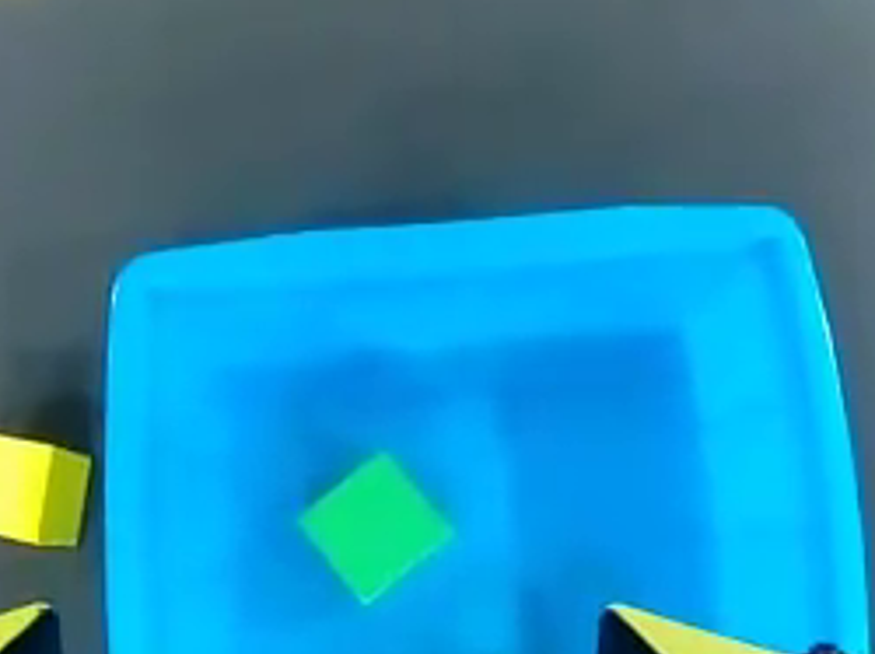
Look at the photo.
If a box is put right beside the green cube located at (376, 522) on its left-hand side in the picture, is it horizontally closer to the yellow cube located at (26, 487) than the green cube located at (376, 522) is?
Answer: yes
From the camera's view, does putting your hand on the right side of the yellow cube located at (26, 487) and pushing move the yellow cube located at (26, 487) toward the green cube located at (376, 522)?
Answer: no
